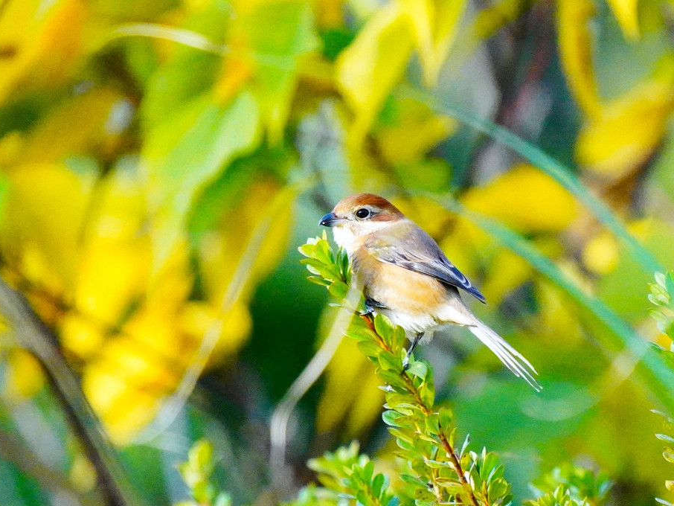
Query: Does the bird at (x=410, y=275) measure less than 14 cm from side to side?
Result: yes
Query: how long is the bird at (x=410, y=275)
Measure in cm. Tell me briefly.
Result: I'd guess 18.4 cm.
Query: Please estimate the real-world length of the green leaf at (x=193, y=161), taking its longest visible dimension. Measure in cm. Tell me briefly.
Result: Around 14.3 cm long.
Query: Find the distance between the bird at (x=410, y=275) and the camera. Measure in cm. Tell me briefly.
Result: Estimated at 68.2 cm.
